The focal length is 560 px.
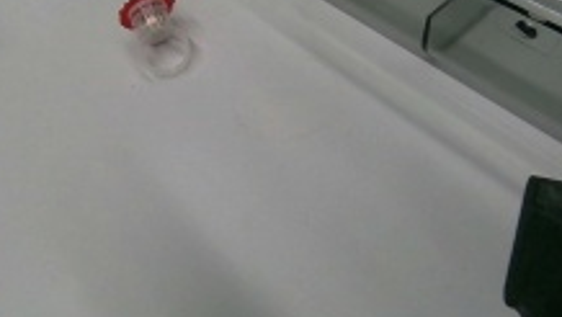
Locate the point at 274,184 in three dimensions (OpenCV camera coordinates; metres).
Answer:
(-0.003, 0.009, 0.190)

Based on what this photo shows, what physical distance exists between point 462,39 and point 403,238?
0.064 meters

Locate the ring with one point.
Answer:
(158, 32)

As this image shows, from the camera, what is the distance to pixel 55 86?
0.730 ft

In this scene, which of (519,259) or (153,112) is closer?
(519,259)

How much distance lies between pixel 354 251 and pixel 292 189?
28 mm

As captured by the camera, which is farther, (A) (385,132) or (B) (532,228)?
(A) (385,132)

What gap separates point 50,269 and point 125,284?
0.028m

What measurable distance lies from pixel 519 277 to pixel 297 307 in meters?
0.083

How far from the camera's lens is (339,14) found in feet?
0.745

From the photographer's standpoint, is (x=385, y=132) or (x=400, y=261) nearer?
(x=400, y=261)

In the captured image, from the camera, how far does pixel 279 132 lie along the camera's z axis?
200 mm

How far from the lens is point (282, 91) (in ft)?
0.687

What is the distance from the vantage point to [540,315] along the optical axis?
93mm

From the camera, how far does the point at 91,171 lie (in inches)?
7.82

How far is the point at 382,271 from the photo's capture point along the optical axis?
0.563ft

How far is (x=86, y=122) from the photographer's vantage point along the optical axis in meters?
0.211

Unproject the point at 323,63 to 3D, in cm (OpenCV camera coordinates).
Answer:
(1.5, -3.6, 21.5)
